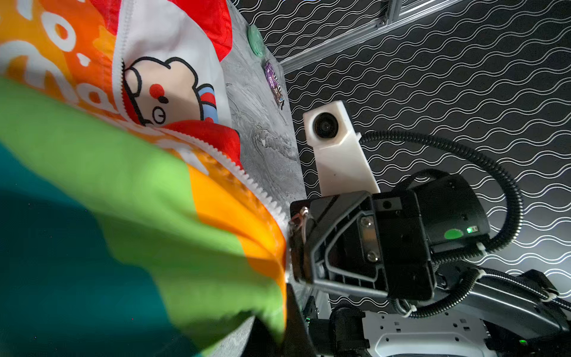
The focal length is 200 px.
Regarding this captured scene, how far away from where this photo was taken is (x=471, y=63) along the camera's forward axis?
1.906ft

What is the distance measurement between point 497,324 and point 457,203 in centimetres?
24.9

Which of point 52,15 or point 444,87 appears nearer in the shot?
point 52,15

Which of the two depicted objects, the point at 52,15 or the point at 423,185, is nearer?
the point at 52,15

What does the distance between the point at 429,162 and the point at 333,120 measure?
61.7cm

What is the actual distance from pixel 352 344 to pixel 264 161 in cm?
39.2

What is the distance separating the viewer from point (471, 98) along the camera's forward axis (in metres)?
0.58

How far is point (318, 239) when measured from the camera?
101 mm

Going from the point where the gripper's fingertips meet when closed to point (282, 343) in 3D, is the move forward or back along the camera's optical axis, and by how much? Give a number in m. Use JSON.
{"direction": "back", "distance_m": 0.034}

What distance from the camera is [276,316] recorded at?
0.219 ft

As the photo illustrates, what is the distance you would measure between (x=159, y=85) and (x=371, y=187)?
0.20 meters

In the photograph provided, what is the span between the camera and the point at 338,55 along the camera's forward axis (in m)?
0.73

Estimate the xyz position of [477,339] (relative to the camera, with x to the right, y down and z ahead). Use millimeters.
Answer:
(317, 259, 322)

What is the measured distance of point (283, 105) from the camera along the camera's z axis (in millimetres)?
668

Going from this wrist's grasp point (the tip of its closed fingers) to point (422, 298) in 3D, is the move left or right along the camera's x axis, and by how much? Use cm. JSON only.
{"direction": "right", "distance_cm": 9.2}

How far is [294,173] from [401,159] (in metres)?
0.35

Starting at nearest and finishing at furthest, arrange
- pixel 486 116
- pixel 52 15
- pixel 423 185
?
pixel 52 15, pixel 423 185, pixel 486 116

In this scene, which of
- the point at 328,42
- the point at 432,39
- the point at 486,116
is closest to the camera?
the point at 486,116

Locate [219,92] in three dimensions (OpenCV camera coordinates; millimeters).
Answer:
(-73, -84, 236)

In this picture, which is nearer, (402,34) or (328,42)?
(402,34)

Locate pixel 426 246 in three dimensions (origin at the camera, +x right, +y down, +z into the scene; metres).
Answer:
(0.099, 0.049, 0.135)

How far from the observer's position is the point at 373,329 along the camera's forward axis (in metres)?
0.39

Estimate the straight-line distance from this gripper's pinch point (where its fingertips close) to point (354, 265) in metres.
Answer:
0.07

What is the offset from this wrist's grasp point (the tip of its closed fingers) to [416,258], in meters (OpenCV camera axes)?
(0.092, 0.006, 0.039)

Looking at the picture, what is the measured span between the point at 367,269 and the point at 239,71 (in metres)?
0.41

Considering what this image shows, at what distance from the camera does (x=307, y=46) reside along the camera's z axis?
29.42 inches

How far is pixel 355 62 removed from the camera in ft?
2.33
